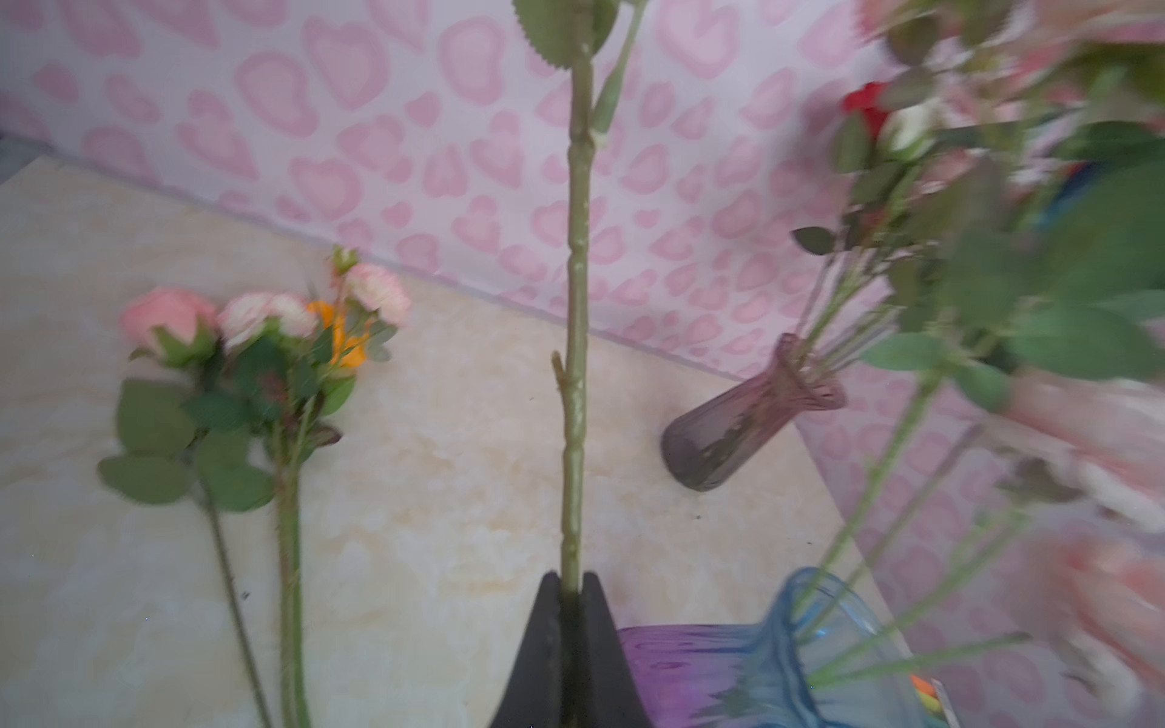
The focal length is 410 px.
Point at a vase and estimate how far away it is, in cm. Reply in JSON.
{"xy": [718, 435], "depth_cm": 51.2}
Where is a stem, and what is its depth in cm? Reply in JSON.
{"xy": [212, 511], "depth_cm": 29.4}
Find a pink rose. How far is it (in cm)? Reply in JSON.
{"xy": [374, 286], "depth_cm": 38.2}
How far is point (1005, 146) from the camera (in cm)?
19.8
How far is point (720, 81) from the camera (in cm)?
45.4
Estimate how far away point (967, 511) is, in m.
0.628
